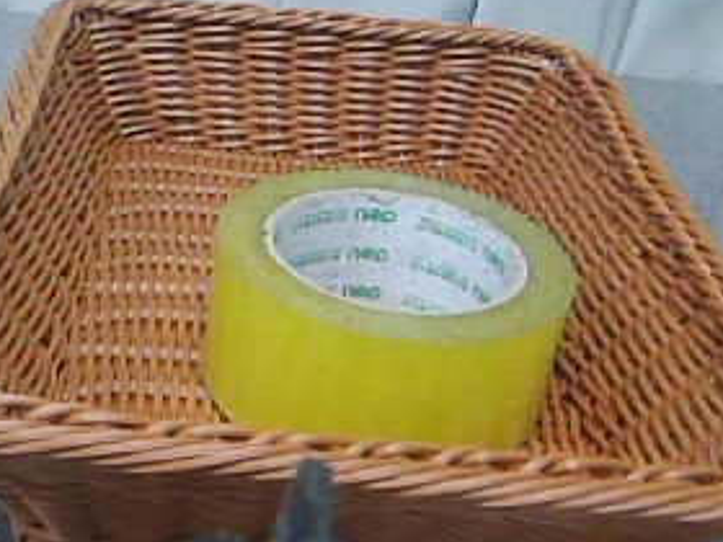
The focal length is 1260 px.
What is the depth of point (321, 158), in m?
0.578
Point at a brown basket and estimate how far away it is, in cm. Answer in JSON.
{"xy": [45, 336], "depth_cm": 40.5}
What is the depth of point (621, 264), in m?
0.440
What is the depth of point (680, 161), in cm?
65.9
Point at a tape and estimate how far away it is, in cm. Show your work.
Position in the image: (347, 341)
Edges: (213, 290), (562, 322)
Span in pixels = sqrt((562 - 213)^2 + (322 - 290)^2) = 350 px
Real span ≈ 10.2 cm
Distance = focal length * real span / span in pixels = 1260 * 10.2 / 350 = 36.7 cm
